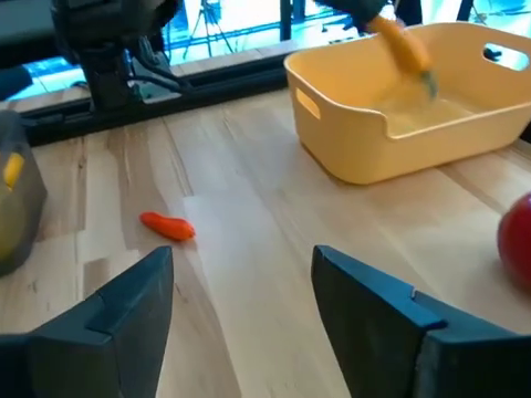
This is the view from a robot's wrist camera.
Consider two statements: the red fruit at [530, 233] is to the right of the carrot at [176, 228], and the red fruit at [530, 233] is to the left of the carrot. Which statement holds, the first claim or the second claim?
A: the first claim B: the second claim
A

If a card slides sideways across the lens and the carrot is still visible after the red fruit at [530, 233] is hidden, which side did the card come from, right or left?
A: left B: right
B

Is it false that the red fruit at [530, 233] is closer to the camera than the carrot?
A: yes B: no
B

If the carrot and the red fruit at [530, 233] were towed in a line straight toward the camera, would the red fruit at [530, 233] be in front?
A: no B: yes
B

